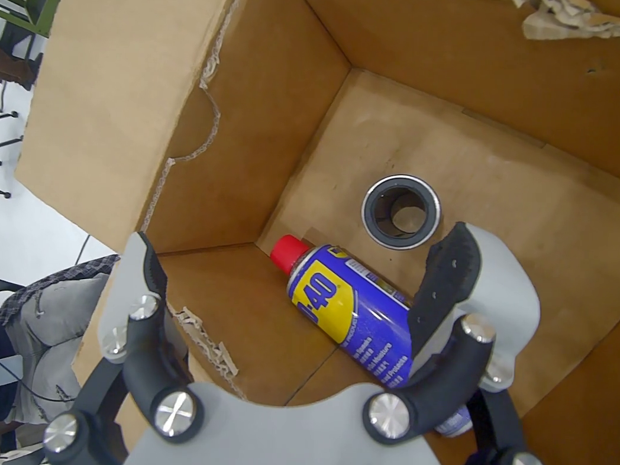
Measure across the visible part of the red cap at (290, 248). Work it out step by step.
Physical size ≈ 3.1 cm
Edges: (277, 265), (298, 239)
Apparent size = √((298 − 277)² + (265 − 239)²) = 33 px
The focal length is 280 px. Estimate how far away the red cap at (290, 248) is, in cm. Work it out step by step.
Depth = focal length × physical size ÷ apparent size = 280 × 3.1 ÷ 33 = 26.3 cm
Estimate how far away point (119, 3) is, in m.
0.17
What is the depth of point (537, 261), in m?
0.20
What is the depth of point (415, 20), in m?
0.14
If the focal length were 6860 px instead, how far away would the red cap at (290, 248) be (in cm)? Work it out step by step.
Depth = focal length × physical size ÷ apparent size = 6860 × 3.1 ÷ 33 = 644.4 cm
